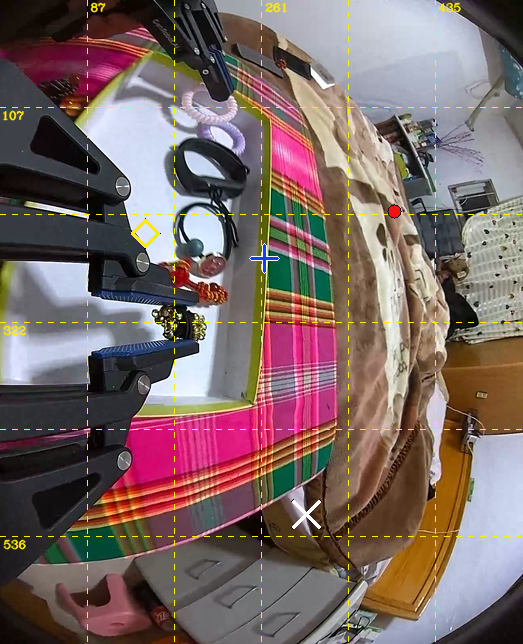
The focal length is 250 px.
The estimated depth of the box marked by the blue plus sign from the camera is 174 mm.
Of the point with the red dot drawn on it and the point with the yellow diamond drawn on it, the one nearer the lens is the point with the yellow diamond drawn on it.
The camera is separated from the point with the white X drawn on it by 399 mm.
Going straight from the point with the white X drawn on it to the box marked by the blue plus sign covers 521 mm.
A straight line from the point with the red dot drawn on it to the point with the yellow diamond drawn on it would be 967 mm long.
